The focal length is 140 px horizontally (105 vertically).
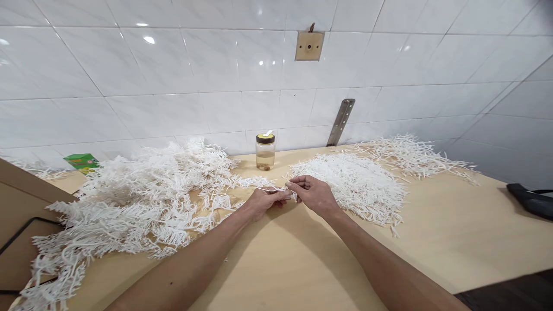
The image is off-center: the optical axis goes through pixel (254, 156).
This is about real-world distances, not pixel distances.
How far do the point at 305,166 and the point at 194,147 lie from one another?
17.35 inches

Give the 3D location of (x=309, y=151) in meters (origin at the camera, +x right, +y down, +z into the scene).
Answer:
(0.271, -0.031, 0.680)

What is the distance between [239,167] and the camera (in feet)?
1.868

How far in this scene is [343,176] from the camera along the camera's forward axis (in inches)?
17.95

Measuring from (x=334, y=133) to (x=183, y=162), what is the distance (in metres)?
0.712

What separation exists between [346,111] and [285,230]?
0.672m

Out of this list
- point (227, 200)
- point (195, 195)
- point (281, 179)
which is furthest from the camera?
point (281, 179)

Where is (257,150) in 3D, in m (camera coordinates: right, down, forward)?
(0.010, -0.029, 0.492)

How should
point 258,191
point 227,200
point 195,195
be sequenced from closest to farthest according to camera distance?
point 258,191 < point 227,200 < point 195,195

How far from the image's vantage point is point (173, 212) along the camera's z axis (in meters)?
0.353

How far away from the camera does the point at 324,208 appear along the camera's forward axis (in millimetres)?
279

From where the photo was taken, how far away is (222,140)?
2.074ft

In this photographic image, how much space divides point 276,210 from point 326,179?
202 millimetres

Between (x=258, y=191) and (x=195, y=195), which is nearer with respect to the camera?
(x=258, y=191)

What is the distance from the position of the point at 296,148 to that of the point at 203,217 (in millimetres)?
580

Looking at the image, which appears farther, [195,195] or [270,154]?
[270,154]

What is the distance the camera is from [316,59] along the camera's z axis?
46.4 centimetres

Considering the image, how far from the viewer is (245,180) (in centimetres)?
46.9

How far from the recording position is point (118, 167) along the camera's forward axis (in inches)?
18.23

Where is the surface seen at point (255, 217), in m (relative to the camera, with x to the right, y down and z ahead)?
(0.002, 0.190, 0.320)

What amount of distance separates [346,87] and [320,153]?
0.368 m

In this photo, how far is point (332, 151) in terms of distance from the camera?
67.5 centimetres

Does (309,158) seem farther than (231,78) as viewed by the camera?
Yes
